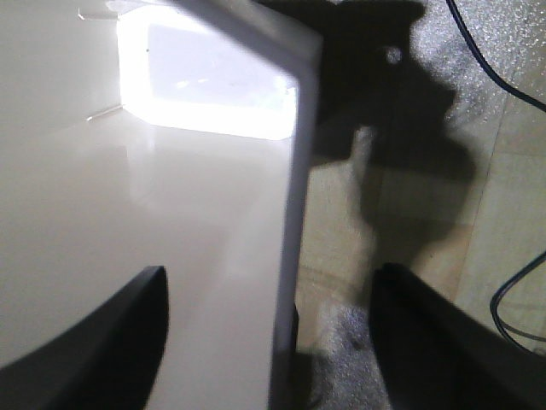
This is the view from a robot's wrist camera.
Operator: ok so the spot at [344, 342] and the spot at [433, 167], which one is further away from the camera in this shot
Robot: The spot at [344, 342].
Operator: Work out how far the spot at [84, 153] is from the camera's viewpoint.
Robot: Approx. 17.6 in.
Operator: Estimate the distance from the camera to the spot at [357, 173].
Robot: Approx. 24.2 in.
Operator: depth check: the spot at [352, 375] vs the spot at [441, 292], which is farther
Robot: The spot at [352, 375].
